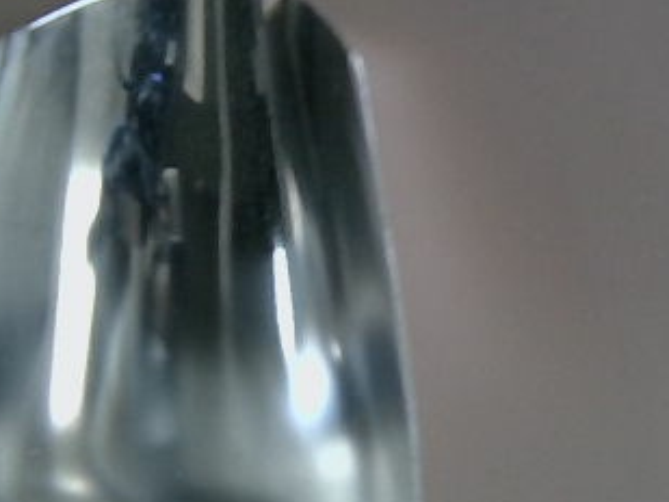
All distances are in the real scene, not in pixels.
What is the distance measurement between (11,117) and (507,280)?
100 mm

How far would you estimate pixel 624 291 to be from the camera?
0.200 meters

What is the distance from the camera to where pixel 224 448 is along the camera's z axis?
0.175 metres

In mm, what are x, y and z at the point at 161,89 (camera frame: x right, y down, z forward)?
(-31, -29, 184)

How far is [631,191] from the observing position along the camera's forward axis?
7.65 inches

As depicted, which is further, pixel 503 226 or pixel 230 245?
pixel 503 226

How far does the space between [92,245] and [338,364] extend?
0.049 metres

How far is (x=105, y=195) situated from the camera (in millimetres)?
185

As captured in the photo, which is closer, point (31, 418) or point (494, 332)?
point (31, 418)

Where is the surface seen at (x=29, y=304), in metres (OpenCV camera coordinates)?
(-0.055, 0.010, 0.187)

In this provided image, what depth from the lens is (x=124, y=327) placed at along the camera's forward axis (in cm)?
18.0

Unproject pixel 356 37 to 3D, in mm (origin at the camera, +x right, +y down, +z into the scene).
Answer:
(4, -41, 198)

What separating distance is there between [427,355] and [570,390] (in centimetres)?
3.1

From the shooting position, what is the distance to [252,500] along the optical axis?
0.175m

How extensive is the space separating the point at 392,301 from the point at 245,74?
51mm

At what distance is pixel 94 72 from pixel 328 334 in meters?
0.063

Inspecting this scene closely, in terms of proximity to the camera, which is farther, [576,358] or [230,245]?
[576,358]

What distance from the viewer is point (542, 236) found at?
0.201 m

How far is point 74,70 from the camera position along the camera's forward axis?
18.7 cm

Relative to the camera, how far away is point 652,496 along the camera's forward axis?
0.211 metres

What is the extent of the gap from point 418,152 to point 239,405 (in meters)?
0.063
